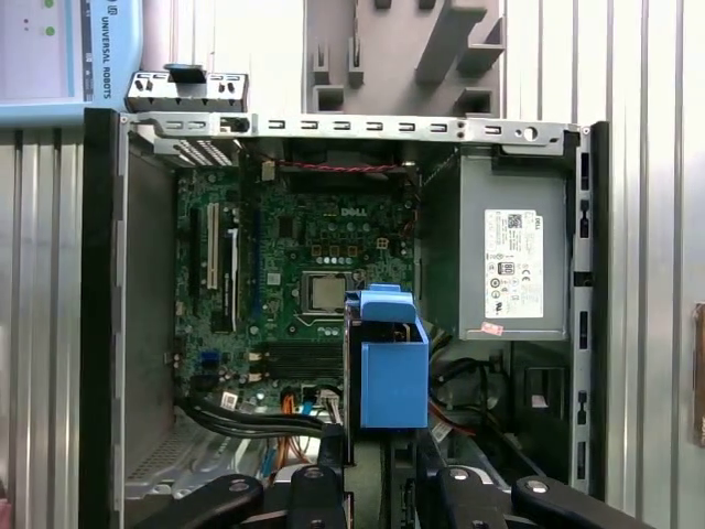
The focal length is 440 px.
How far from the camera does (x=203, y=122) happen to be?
0.952 ft

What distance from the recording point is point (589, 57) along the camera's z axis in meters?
0.478

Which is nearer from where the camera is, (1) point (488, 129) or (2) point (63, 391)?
(1) point (488, 129)

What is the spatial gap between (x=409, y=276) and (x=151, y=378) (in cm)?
26.5

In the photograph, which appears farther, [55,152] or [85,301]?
[55,152]

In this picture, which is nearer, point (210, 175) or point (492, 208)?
point (492, 208)

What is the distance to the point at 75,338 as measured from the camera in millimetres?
455

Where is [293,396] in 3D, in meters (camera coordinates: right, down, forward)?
(-0.058, 0.124, 0.427)

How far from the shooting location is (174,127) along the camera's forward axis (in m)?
0.289

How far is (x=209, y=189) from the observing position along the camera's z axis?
443mm

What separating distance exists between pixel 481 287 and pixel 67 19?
0.474 metres

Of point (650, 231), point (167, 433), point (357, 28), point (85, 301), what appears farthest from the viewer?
point (650, 231)

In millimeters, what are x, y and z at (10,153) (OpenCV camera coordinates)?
(-361, -122, 454)

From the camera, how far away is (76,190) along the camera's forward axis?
457mm

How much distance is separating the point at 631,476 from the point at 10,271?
2.319 ft

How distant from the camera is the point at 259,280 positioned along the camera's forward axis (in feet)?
1.450

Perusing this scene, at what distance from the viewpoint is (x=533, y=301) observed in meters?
0.312

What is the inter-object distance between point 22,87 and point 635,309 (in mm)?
680

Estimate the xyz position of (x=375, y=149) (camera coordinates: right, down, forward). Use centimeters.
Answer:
(1.6, -8.5, 30.7)

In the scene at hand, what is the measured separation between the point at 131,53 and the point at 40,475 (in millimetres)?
444

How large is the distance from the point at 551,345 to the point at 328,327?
0.209 meters

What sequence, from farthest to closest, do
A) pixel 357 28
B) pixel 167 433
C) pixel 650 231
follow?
pixel 650 231 → pixel 357 28 → pixel 167 433

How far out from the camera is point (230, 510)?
9.5cm
